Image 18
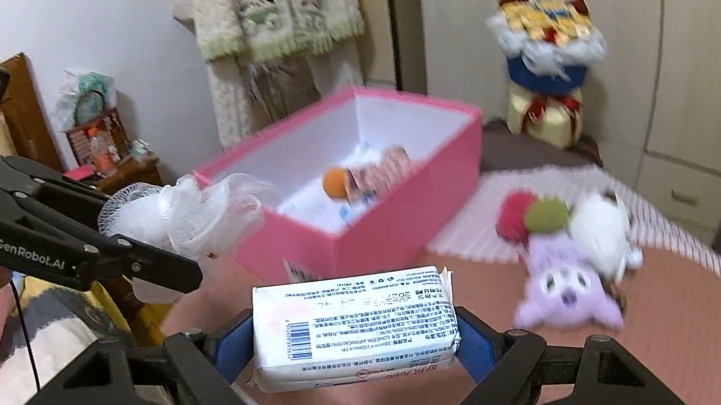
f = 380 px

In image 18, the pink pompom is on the right.
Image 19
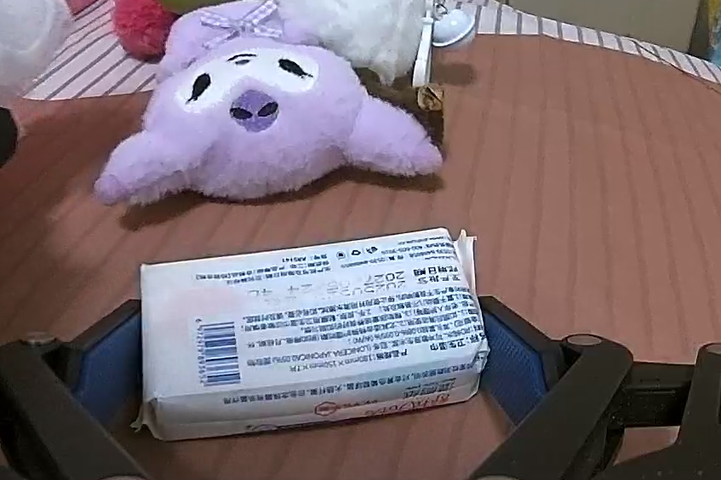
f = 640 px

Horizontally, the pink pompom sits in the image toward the left.
